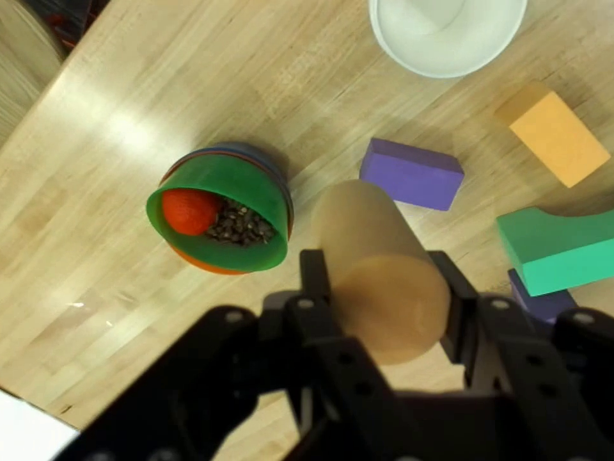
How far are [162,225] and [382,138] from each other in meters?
0.204

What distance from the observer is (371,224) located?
0.164 metres

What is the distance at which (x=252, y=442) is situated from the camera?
642mm

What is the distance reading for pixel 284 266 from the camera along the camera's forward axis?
48.6 cm

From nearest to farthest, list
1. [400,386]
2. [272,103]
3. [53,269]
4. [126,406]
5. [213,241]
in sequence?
[126,406] → [272,103] → [213,241] → [53,269] → [400,386]

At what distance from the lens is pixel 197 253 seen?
1.390 feet

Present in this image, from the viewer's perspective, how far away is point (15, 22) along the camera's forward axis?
2.086ft

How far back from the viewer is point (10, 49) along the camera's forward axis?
2.155 feet

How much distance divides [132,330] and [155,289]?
73 millimetres

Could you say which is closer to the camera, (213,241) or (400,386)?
(213,241)

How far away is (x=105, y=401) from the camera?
2.030 feet

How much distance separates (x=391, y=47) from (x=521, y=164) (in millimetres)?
208

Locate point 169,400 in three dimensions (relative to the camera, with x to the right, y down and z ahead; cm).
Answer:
(-2.6, 3.2, 8.8)

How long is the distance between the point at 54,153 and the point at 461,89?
0.370 metres

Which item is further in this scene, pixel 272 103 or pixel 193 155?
pixel 272 103

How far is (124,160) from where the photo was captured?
1.427 feet

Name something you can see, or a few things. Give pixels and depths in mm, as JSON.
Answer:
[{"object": "stacked bowls", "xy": [226, 172], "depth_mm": 343}, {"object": "purple block", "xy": [412, 177], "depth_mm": 383}]

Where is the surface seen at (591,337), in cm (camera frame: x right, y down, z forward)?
(6.7, 2.5, 11.3)
